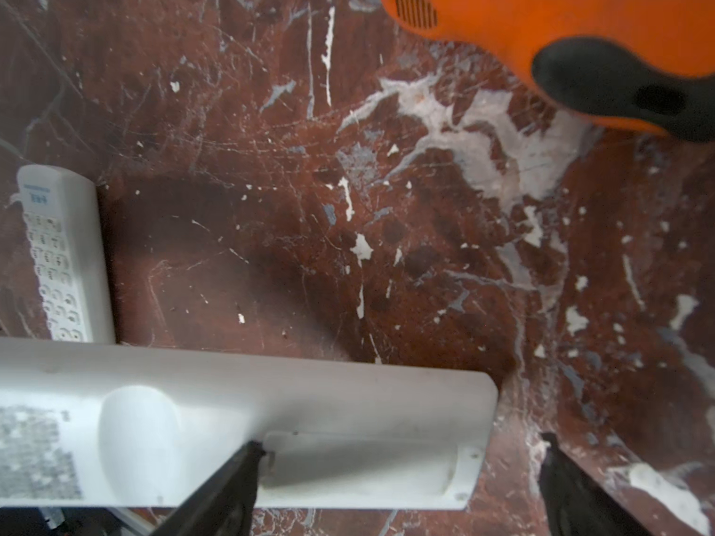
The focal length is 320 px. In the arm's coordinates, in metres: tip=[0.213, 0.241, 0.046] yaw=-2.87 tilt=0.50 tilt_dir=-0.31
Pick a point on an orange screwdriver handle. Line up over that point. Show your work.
Orange screwdriver handle: at (675, 65)
Spot straight below the gripper: (397, 453)
Gap right in the image ~ 0.057 m
Gap up in the image ~ 0.095 m
Image right, in the arm's axes = (cos(yaw), sin(yaw)) = (cos(-2.87), sin(-2.87)) = (-0.963, -0.268)
Image up, in the arm's axes = (-sin(yaw), cos(yaw)) = (0.268, -0.963)
Move = gap right * image right + gap up * image up = 0.057 * (-0.963, -0.268) + 0.095 * (0.268, -0.963) = (-0.029, -0.107) m
New position = tip + move = (0.213, 0.241) + (-0.029, -0.107) = (0.184, 0.134) m
Length of the move = sqrt((-0.029)**2 + (-0.107)**2) = 0.111 m
Lined up to begin with (within 0.02 m)? 0.111 >= 0.02, so no
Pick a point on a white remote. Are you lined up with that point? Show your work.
White remote: at (57, 192)
Spot straight below the gripper: (397, 453)
Gap right in the image ~ -0.214 m
Gap up in the image ~ 0.078 m
Image right, in the arm's axes = (cos(yaw), sin(yaw)) = (cos(-2.87), sin(-2.87)) = (-0.963, -0.268)
Image up, in the arm's axes = (-sin(yaw), cos(yaw)) = (0.268, -0.963)
Move = gap right * image right + gap up * image up = -0.214 * (-0.963, -0.268) + 0.078 * (0.268, -0.963) = (0.227, -0.018) m
New position = tip + move = (0.213, 0.241) + (0.227, -0.018) = (0.440, 0.223) m
Length of the move = sqrt(0.227**2 + (-0.018)**2) = 0.228 m
Lined up (within 0.02 m)? 0.228 >= 0.02, so no
